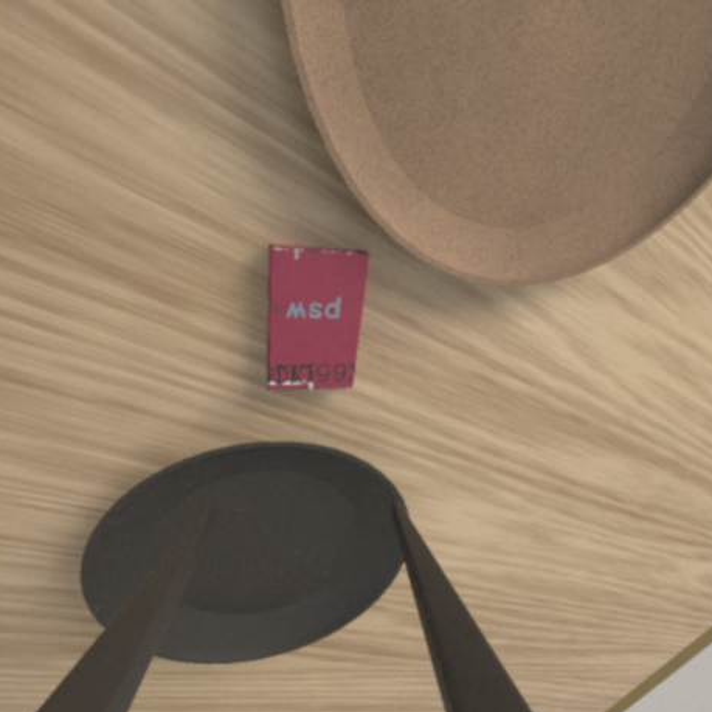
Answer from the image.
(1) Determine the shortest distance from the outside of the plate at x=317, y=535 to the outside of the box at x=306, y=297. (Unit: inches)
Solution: 1.0 in
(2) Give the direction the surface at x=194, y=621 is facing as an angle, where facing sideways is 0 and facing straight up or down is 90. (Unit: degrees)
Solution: 67 deg
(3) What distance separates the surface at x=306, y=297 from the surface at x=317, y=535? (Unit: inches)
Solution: 6.1 in
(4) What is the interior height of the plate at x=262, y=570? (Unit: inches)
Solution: 0.5 in
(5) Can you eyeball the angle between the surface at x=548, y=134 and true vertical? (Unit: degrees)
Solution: 90 deg
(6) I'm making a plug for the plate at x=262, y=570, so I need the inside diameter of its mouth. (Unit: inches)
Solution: 7.0 in
